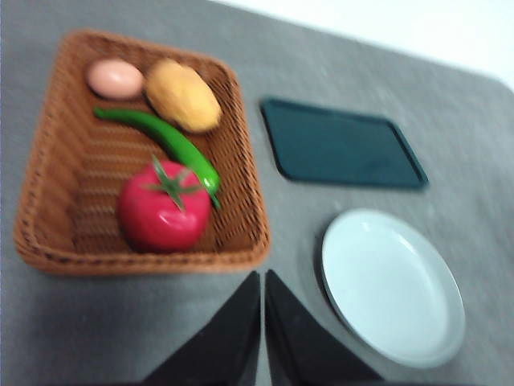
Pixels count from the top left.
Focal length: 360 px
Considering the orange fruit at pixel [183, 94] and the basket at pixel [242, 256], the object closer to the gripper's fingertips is the basket.
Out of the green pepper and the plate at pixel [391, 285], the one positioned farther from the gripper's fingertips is the plate.
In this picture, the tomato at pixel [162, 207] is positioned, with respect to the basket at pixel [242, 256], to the left.
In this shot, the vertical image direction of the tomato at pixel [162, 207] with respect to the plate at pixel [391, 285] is up.
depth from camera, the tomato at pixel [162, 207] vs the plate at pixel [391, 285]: closer
